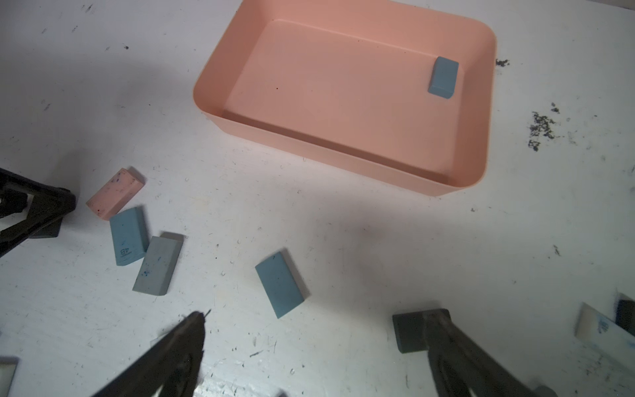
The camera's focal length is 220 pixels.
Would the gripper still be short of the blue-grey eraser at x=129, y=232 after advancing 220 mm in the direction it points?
no
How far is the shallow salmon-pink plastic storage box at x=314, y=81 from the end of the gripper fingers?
241 mm
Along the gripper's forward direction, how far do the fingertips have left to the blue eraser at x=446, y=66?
227 mm
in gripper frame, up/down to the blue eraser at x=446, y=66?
98 mm up
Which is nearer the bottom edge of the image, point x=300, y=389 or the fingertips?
point x=300, y=389
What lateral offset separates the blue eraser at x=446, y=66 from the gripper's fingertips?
147 mm to the right
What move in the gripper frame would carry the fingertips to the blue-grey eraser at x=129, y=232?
171 mm to the left, 29 mm down, 103 mm forward
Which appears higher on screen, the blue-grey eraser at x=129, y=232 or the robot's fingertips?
the blue-grey eraser at x=129, y=232
